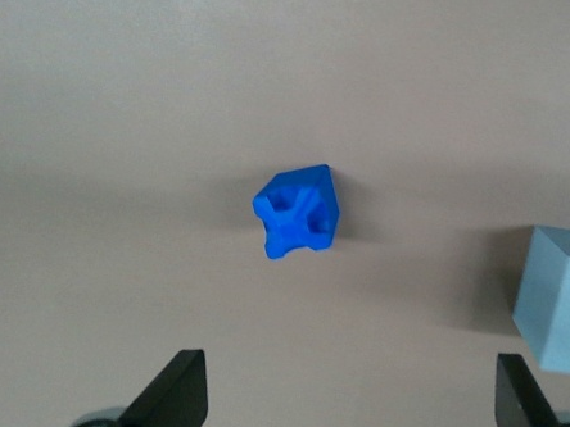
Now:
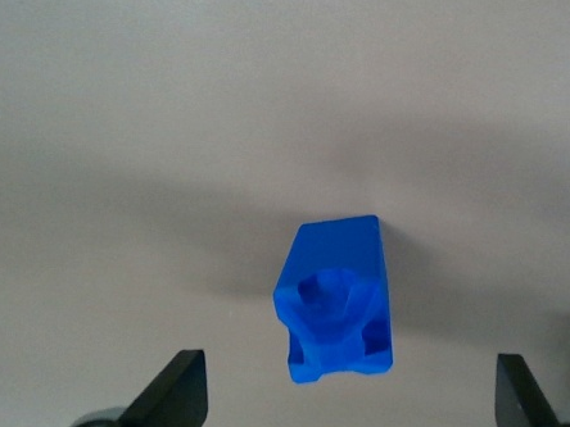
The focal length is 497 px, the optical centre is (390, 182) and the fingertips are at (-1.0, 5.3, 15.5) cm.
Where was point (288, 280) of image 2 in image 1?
[263, 194]
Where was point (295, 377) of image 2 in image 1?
[269, 254]
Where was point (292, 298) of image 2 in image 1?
[265, 202]
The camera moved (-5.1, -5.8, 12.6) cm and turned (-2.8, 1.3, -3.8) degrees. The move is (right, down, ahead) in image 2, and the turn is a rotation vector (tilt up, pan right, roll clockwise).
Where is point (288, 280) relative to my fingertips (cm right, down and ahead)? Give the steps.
Match in image 1: (263, 194)
Lens distortion: small
With the camera's turn undone = (263, 194) rotated by (2.8, -1.3, 3.8) degrees = (251, 161)
Parallax in y = 161 - 280 = -119 px
Pixels from centre = 161 - 182 = -21 px
Depth = (focal length × move down - pixels from centre × move ahead) / parallax = (497 × (-5.8) - (-21) × 12.6) / (-119) = (-2882.6 - (-264.6)) / (-119) = -2618 / (-119) = 22.0 cm
Right of the camera = (x - centre x) × depth / focal length = (288 - 390) × 22.0 / 497 = -4.5 cm
Down from the camera = (y - centre y) × depth / focal length = (280 - 182) × 22.0 / 497 = 4.3 cm
Offset = (right, down, depth) - fingertips = (-4.5, 4.3, 22.0) - (-1.0, 5.3, 15.5) = (-3.5, -1.0, 6.5) cm
Between the fingers? no
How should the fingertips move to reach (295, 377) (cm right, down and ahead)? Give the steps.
Match in image 1: (269, 254)
Lens distortion: small
With the camera's turn undone = (269, 254) rotated by (2.8, -1.3, 3.8) degrees = (254, 221)
Parallax in y = 221 - 377 = -156 px
Pixels from centre = 221 - 182 = 39 px
Depth = (focal length × move down - pixels from centre × move ahead) / parallax = (497 × (-5.8) - 39 × 12.6) / (-156) = (-2882.6 - 491.4) / (-156) = -3374 / (-156) = 21.6 cm
Right of the camera = (x - centre x) × depth / focal length = (295 - 390) × 21.6 / 497 = -4.1 cm
Down from the camera = (y - centre y) × depth / focal length = (377 - 182) × 21.6 / 497 = 8.5 cm
Offset = (right, down, depth) - fingertips = (-4.1, 8.5, 21.6) - (-1.0, 5.3, 15.5) = (-3.1, 3.2, 6.1) cm
Between the fingers? no
